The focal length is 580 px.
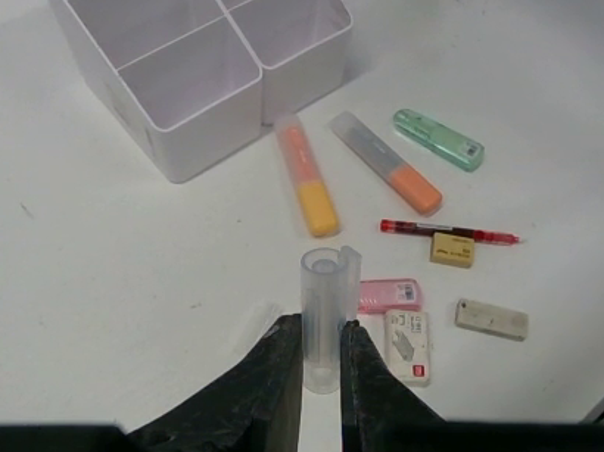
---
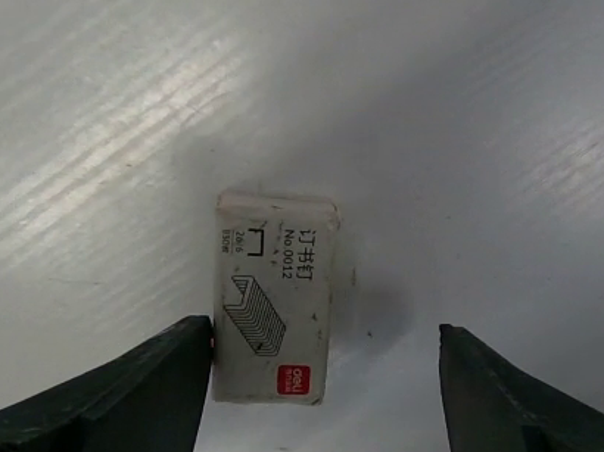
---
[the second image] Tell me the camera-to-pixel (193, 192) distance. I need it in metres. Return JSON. {"result_m": 0.154}
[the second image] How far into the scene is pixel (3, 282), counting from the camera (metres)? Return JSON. {"result_m": 0.159}
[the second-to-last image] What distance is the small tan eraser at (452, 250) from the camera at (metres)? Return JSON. {"result_m": 0.448}
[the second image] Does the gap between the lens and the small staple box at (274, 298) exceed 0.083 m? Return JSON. {"result": true}
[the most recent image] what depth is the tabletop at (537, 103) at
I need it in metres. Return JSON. {"result_m": 0.149}
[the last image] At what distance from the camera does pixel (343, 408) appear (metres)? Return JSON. {"result_m": 0.171}
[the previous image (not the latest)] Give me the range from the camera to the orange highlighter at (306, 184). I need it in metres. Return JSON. {"result_m": 0.464}
